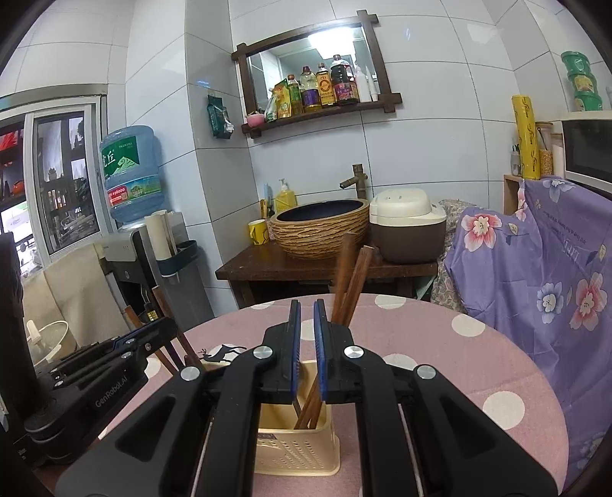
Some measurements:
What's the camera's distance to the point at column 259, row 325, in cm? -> 49.9 centimetres or so.
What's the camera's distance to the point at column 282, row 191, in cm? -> 110.9 centimetres or so.
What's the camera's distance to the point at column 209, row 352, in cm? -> 42.5 centimetres or so.
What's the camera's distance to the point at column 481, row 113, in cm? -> 72.8 centimetres or so.
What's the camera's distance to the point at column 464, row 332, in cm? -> 33.8 centimetres or so.
